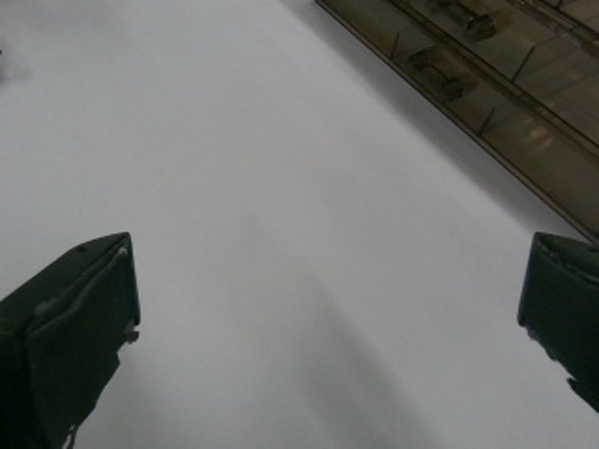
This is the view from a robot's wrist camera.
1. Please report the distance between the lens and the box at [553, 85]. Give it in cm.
Around 17.2 centimetres.
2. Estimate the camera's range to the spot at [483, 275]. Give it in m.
Its depth is about 0.178 metres.
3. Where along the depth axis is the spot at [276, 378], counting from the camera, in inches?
That's 6.0 inches.
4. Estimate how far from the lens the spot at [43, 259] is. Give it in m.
About 0.172 metres from the camera.
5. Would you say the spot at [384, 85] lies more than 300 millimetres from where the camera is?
nope
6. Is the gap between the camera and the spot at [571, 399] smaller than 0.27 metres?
yep
